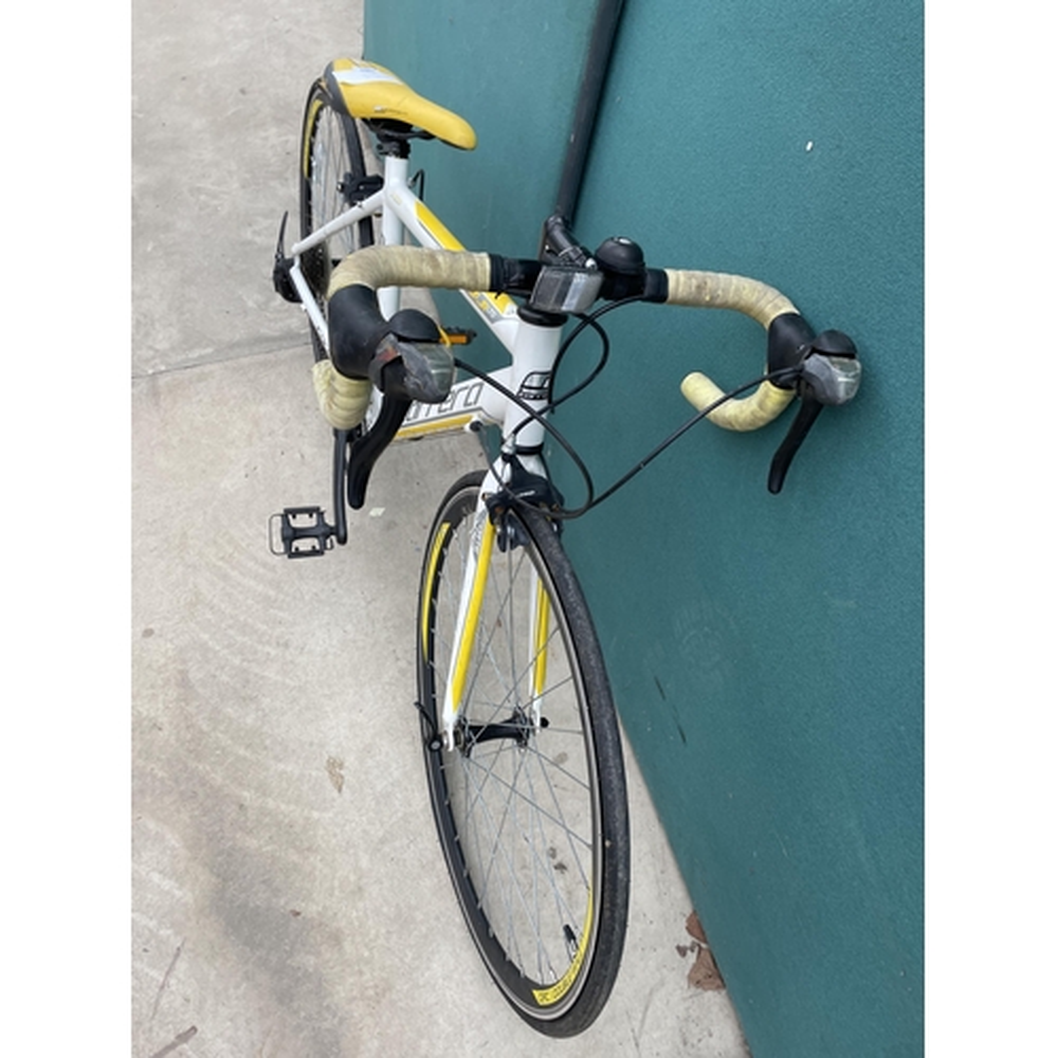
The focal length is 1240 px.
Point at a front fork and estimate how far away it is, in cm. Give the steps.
Position in the image: (472, 627)
Endpoints: (453, 748), (500, 462)
Apparent span = sqrt((500 - 453)^2 + (748 - 462)^2) = 290 px
Real span: about 30.2 cm
Distance from the camera = focal length * real span / apparent span = 1240 * 30.2 / 290 = 129.1 cm
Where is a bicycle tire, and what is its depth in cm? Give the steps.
Position in the image: (525, 769)
Endpoints: (479, 472), (568, 1035)
Apparent span = sqrt((568 - 479)^2 + (1035 - 472)^2) = 570 px
Real span: about 69.9 cm
Distance from the camera = focal length * real span / apparent span = 1240 * 69.9 / 570 = 152.1 cm
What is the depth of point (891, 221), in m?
0.977
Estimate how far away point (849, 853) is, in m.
1.142
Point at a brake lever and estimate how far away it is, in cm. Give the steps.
Position in the image: (817, 392)
Endpoints: (769, 491), (845, 335)
Apparent span = sqrt((845 - 769)^2 + (491 - 335)^2) = 174 px
Real span: about 14.1 cm
Distance from the camera = focal length * real span / apparent span = 1240 * 14.1 / 174 = 100.5 cm
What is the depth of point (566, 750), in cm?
163.9
